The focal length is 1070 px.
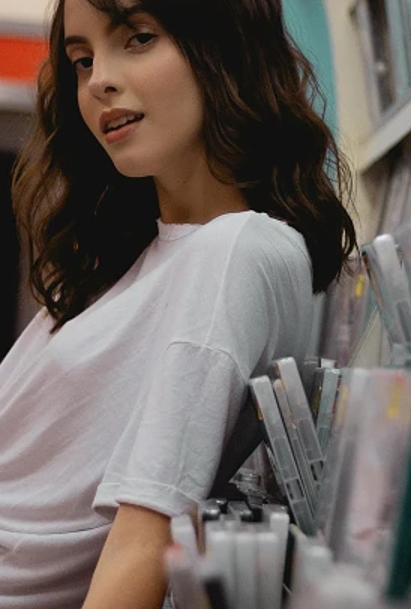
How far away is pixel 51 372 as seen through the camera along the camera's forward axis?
3.74ft

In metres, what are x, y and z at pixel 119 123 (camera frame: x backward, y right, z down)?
(-1.23, -0.10, -0.21)

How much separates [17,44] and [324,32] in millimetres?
1416

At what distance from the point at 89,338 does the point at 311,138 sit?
384 millimetres

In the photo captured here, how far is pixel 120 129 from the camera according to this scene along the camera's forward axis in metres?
1.23

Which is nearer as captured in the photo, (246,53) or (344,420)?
(344,420)

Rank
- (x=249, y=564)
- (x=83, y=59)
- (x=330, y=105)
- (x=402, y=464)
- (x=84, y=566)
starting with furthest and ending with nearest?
(x=330, y=105) > (x=83, y=59) > (x=84, y=566) > (x=249, y=564) > (x=402, y=464)

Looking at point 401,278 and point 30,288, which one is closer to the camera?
point 401,278

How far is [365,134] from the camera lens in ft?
8.29

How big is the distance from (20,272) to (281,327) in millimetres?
2899

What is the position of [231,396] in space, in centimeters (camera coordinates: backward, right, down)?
(-96, 2, 8)

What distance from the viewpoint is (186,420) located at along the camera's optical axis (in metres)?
0.93

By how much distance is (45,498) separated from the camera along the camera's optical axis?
1094mm

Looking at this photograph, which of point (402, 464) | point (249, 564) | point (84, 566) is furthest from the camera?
point (84, 566)

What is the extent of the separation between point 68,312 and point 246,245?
1.21ft

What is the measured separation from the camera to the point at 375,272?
31.5 inches

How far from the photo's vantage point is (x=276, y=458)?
95cm

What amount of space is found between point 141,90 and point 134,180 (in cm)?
25

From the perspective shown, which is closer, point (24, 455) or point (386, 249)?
point (386, 249)

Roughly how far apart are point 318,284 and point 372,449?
70 cm

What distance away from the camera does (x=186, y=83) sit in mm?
1222

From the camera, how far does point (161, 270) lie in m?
1.15

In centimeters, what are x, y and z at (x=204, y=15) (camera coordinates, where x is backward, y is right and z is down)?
(-124, 0, -33)
